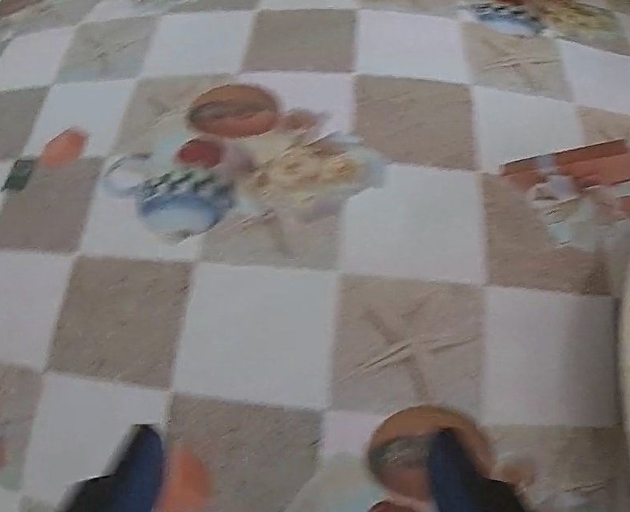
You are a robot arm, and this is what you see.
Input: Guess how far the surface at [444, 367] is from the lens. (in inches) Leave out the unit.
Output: 8
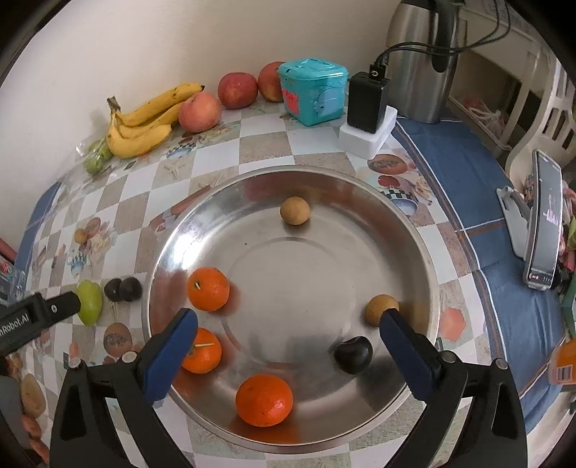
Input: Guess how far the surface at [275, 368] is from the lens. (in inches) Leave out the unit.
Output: 6
